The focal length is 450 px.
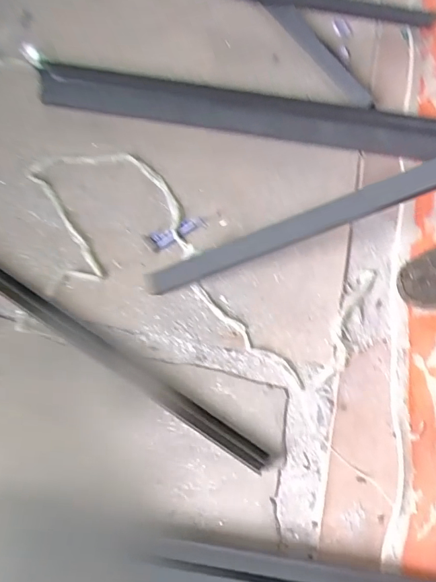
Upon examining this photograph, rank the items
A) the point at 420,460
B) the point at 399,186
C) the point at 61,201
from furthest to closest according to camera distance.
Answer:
the point at 61,201 → the point at 420,460 → the point at 399,186

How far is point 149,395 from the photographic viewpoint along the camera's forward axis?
0.674 m

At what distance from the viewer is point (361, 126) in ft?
2.492

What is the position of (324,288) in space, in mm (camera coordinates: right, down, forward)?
(173, -4, 727)

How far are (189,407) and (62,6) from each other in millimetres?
679

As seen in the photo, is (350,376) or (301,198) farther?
(301,198)

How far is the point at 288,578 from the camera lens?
612 millimetres

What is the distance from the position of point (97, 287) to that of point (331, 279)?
0.378 metres

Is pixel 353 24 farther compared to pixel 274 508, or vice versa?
pixel 353 24

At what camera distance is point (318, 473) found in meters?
0.669

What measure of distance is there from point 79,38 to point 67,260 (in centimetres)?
39.6

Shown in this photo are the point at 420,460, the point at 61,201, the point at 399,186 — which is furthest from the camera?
the point at 61,201

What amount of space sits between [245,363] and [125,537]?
0.975 feet

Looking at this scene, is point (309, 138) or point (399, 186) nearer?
point (399, 186)

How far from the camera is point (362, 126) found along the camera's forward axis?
760 millimetres

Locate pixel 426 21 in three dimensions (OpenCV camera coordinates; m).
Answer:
(0.375, -0.484, 0.805)

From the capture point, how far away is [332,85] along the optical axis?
824 millimetres

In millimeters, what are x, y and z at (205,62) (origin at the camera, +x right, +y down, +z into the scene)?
(-23, -425, 834)

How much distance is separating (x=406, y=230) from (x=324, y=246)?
0.145m

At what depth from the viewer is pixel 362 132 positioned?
0.761 meters

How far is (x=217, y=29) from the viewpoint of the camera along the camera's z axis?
2.634 feet

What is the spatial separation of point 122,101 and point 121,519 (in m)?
0.658

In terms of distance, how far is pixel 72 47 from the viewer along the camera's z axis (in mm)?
793
